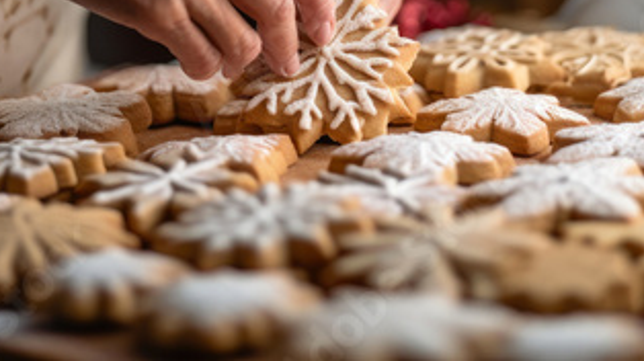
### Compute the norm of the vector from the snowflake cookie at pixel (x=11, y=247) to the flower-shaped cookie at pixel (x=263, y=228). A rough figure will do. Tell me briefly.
Roughly 3 inches.

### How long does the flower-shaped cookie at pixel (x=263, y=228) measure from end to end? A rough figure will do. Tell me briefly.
About 3 inches, I think.

